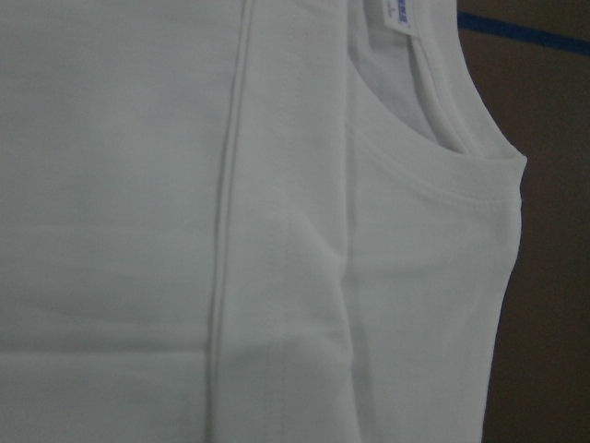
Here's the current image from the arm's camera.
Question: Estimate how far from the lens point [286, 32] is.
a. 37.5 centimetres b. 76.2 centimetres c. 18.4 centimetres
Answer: c

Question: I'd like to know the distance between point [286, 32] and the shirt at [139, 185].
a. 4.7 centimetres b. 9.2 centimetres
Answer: b

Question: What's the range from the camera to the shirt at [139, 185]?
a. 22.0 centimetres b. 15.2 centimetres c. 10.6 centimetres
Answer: b

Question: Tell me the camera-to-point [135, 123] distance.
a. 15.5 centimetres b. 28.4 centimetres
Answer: a

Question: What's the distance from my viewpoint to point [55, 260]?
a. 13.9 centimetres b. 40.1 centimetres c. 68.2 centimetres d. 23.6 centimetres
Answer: a

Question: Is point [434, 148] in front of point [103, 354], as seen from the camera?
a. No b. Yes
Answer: a

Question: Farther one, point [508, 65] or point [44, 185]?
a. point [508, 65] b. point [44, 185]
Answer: a

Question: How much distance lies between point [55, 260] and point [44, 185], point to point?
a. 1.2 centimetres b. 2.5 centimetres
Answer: b

